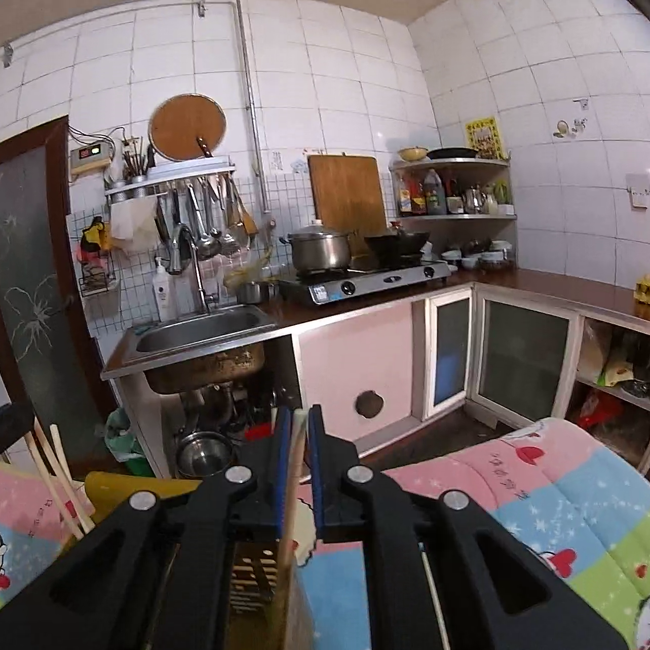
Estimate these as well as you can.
Let's figure out how wide the pot at pixel (319,247) is.
0.228 meters

What depth would a depth sensor at the camera report for the pale chopstick at pixel (46,479)?
0.134 meters

